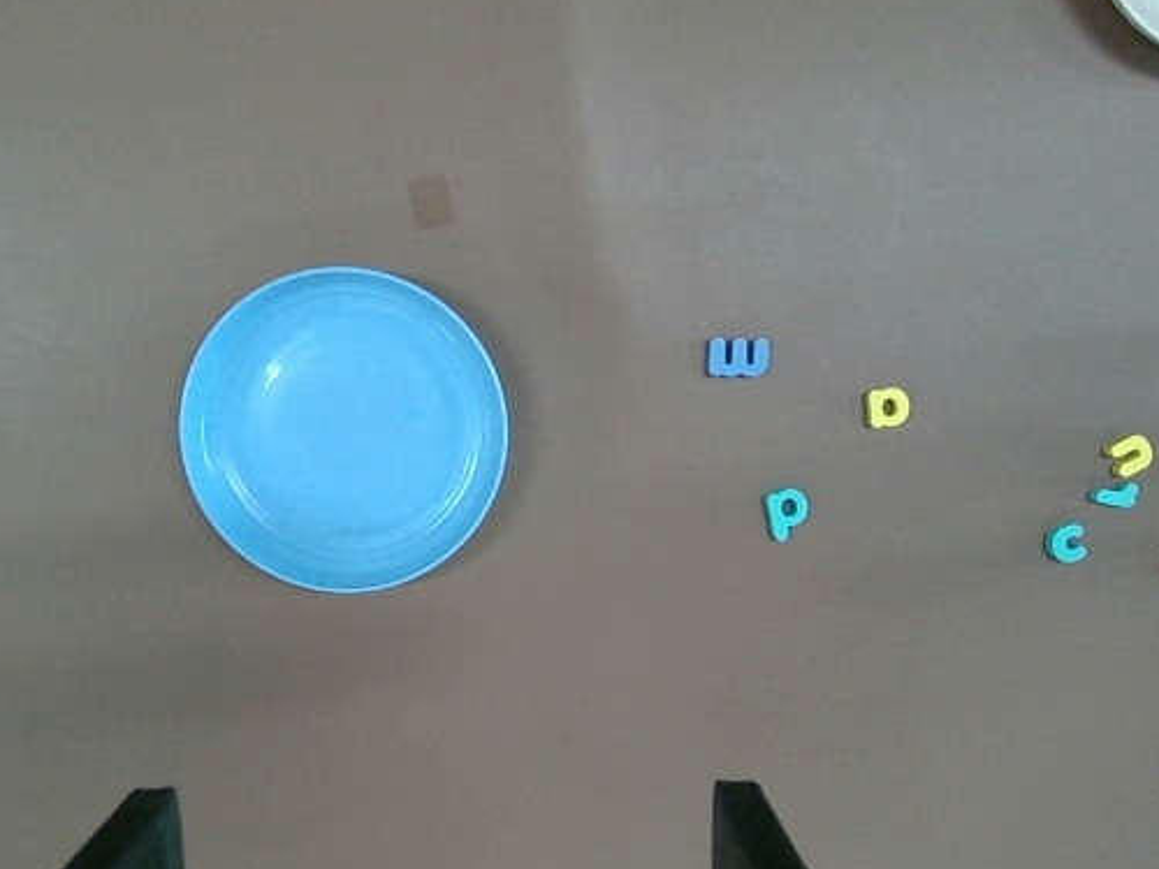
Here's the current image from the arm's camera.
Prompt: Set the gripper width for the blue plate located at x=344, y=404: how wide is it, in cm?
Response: Best guess: 19.7 centimeters.

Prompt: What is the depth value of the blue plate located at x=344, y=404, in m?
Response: Maybe 0.559 meters.

